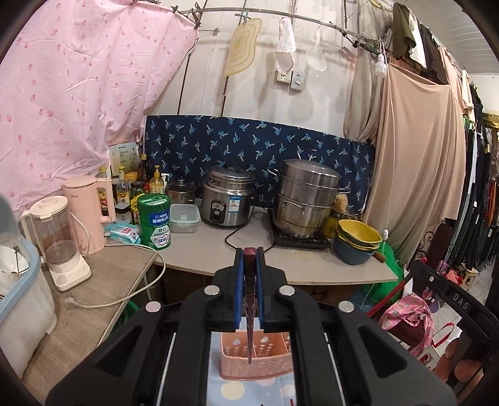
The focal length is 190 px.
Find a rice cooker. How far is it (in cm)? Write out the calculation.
Location: (226, 200)
Edge pixels: (202, 193), (250, 200)
Apparent size = √((250 − 202)² + (200 − 193)²) = 49 px
True size ≈ 22.1 cm
Distance = focal length × true size ÷ apparent size = 190 × 22.1 ÷ 49 = 85.7 cm
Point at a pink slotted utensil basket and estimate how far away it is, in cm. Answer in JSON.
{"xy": [256, 362], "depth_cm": 25.9}
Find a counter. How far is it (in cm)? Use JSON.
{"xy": [218, 253], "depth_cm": 71.3}
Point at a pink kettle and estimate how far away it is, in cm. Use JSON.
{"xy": [89, 212], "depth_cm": 45.0}
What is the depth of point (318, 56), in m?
0.790
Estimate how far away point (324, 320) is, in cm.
6.6
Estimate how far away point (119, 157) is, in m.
0.818
